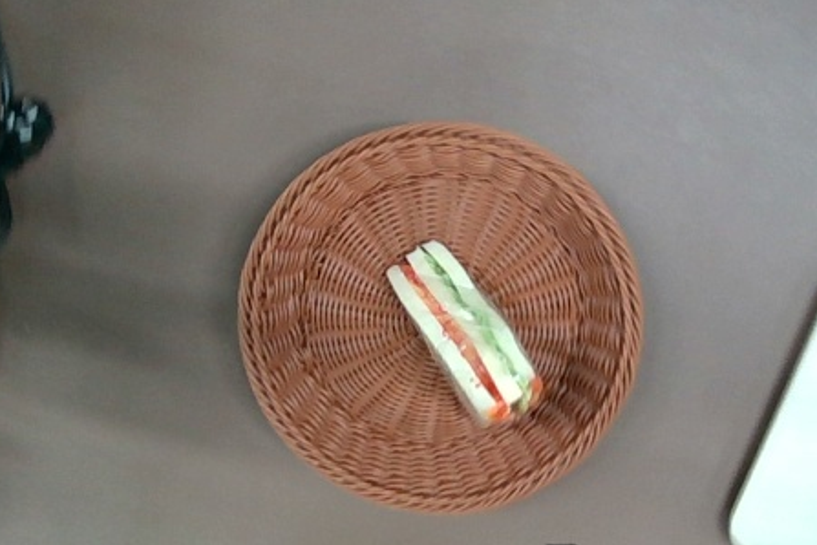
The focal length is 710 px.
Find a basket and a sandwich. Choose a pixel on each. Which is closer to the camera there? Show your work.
Basket: pixel (329, 348), depth ≈ 56.5 cm
Sandwich: pixel (466, 333), depth ≈ 47.6 cm
Depths: 47.6 < 56.5
Closer: sandwich
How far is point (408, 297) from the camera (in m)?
0.51
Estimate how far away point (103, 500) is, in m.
0.62
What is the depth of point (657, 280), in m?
0.55
